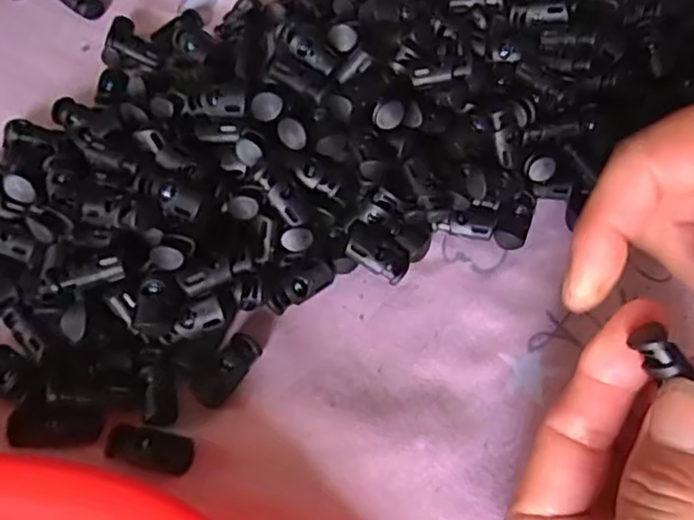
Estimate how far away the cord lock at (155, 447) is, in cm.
22.5
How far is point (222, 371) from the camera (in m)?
0.237
